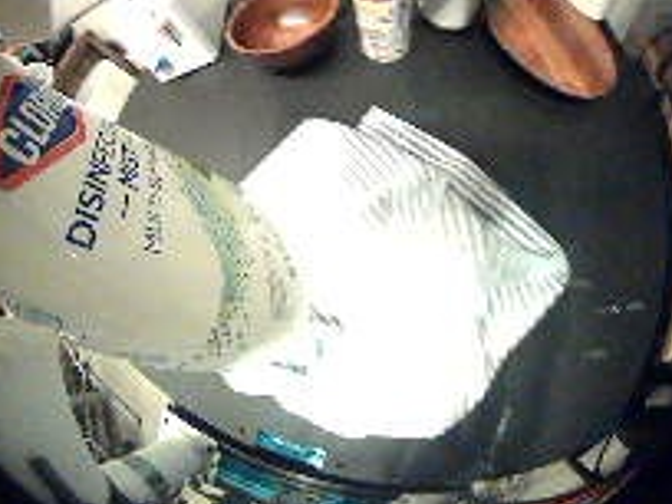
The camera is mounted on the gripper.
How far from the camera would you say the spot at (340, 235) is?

28.0cm.

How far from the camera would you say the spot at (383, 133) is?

28.3cm.

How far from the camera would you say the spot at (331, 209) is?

28.8cm.

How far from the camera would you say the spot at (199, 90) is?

36.1cm.

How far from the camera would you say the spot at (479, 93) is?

27.9cm.

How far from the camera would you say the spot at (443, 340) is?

25.1cm.

